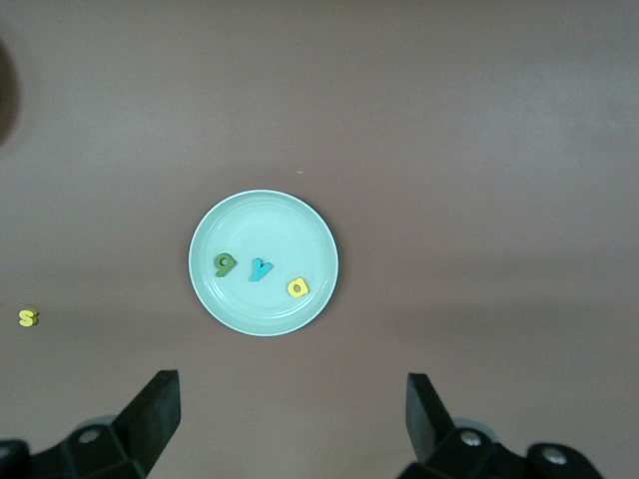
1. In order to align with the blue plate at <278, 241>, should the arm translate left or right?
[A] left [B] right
A
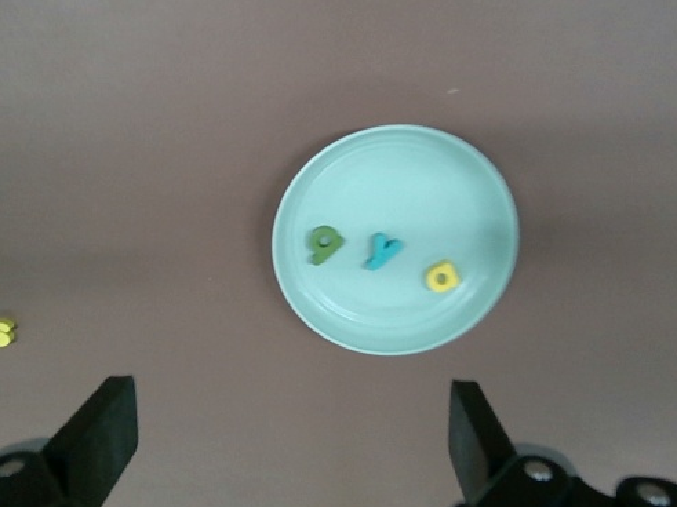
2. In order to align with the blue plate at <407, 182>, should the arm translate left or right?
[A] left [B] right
B
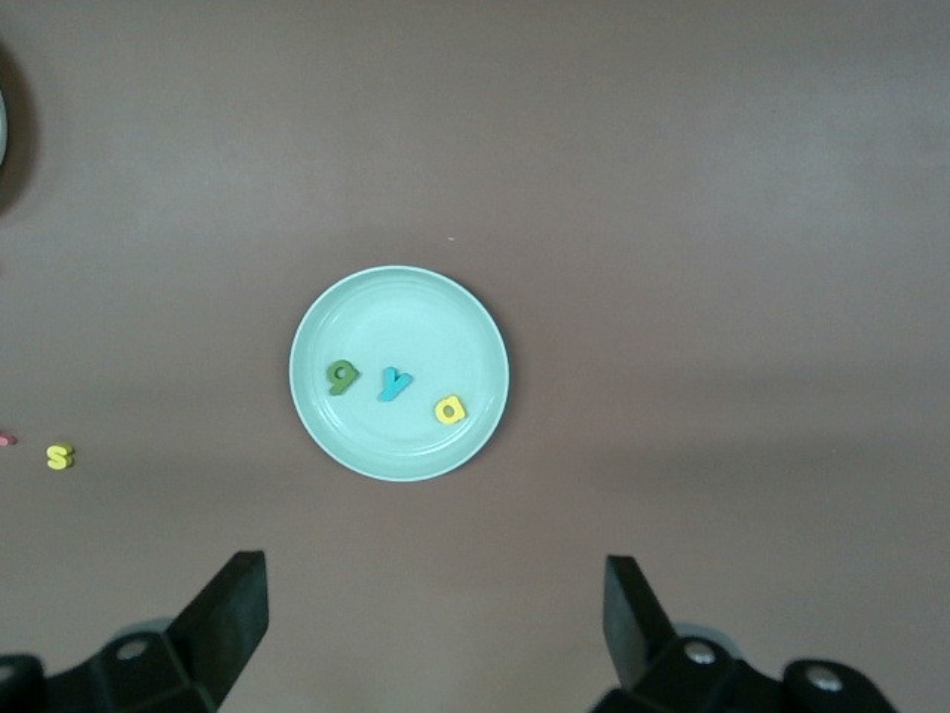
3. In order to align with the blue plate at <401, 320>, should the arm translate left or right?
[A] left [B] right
A
